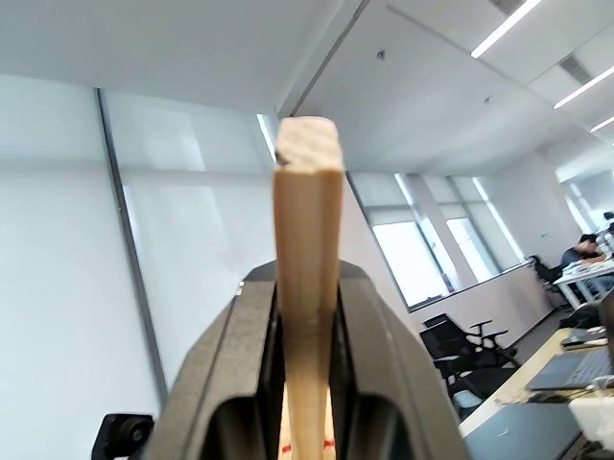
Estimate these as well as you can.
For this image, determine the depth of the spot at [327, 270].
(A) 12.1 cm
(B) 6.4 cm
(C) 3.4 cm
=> (B)
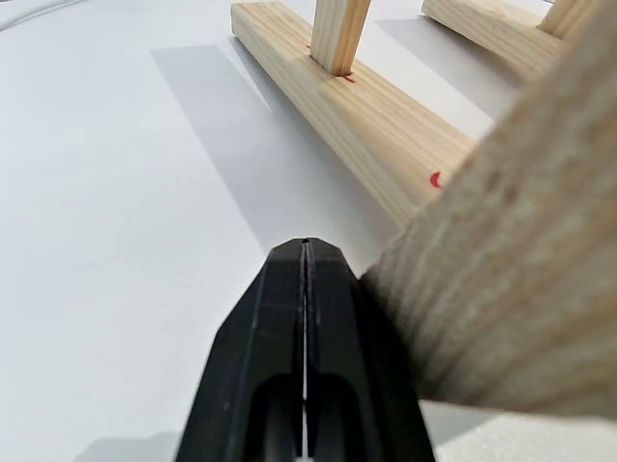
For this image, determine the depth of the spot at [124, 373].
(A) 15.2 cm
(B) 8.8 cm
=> (B)
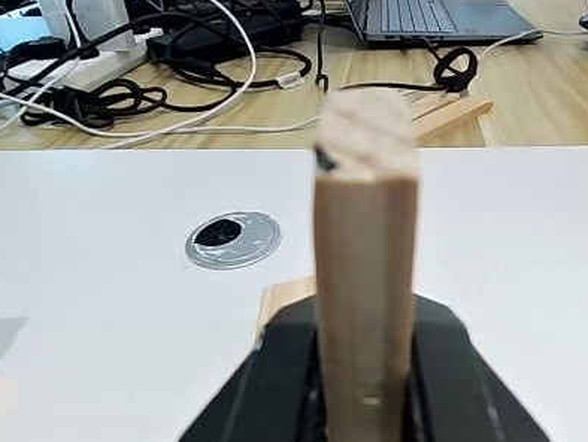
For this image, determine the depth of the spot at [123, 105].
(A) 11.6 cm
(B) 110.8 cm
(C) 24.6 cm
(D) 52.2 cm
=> (D)
